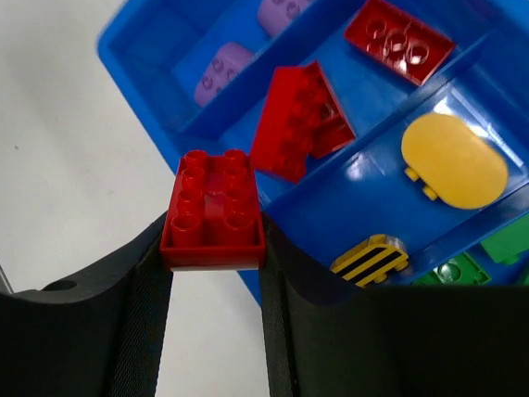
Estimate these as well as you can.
Query: If I stand where the camera is, which way do I move my hand to go from the green block near column 507, row 243 to the red lego near column 212, row 232, right or left?
Result: left
Query: If the two objects were actually the same size, which would look smaller in the image, the green block near column 507, row 243 or the red lego near column 212, row 232?
Result: the green block
Query: If the photo is trimmed a little at a time from the top, which of the red lego near column 212, row 232 or the yellow oval lego near column 449, row 158 gets cut off first?
Result: the yellow oval lego
Query: Which vertical edge of the frame is not the closest one to the yellow oval lego near column 449, row 158, left or right?
Result: left
Query: Which direction, right or left, in the image should the red lego near column 212, row 232 be carried to place it onto the green block near column 507, row 243?
Result: right
